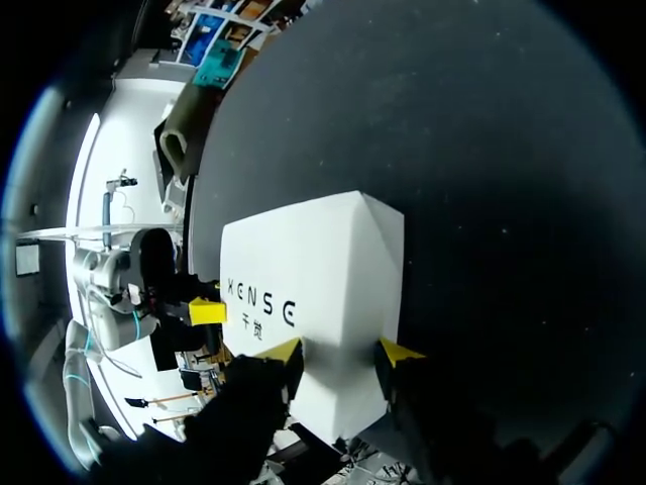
Which of the point at (368, 315) and the point at (284, 336) is the camera farther from?
Between the point at (368, 315) and the point at (284, 336), the one lying at greater depth is the point at (284, 336).
Which of the point at (393, 91) and the point at (331, 414) is the camera farther from?
Between the point at (393, 91) and the point at (331, 414), the one lying at greater depth is the point at (393, 91).
Which of the point at (351, 103) and the point at (409, 214) is the camera farther from?
Between the point at (351, 103) and the point at (409, 214), the one lying at greater depth is the point at (351, 103).
Along the viewing direction, how far away is the point at (341, 248), in centimetres?
The point at (341, 248) is at a depth of 9.1 centimetres.
The point at (284, 336) to the point at (409, 214), how far, in centimetres?
Measured point to point, the point at (284, 336) and the point at (409, 214) are 10.3 centimetres apart.
